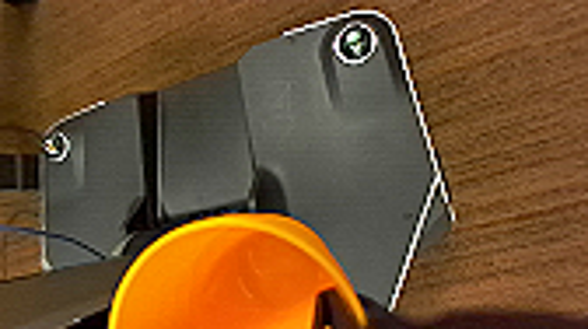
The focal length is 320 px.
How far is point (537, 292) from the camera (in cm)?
45.3
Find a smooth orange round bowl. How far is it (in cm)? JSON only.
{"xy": [236, 271], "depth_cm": 16.3}
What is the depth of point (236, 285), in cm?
16.1
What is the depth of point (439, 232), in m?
0.392
